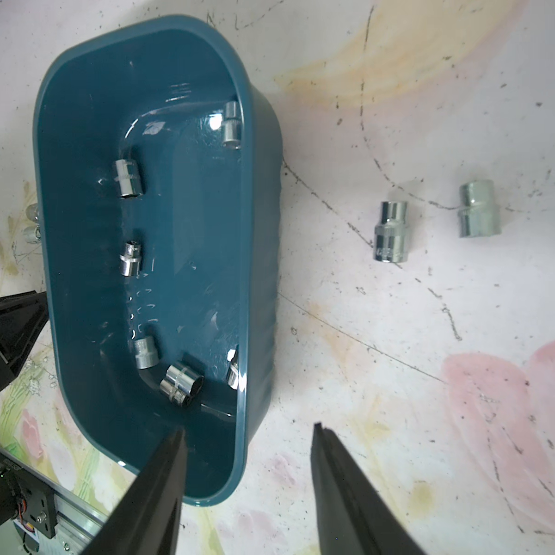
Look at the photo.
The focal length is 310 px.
- the box at pixel (189, 222) distance from lens: 234 millimeters
- wrist cam up-down from the tool axis to the box at pixel (189, 222): up: 14 millimeters
- the box at pixel (189, 222) lateral offset from the fingertips: left: 43 millimeters
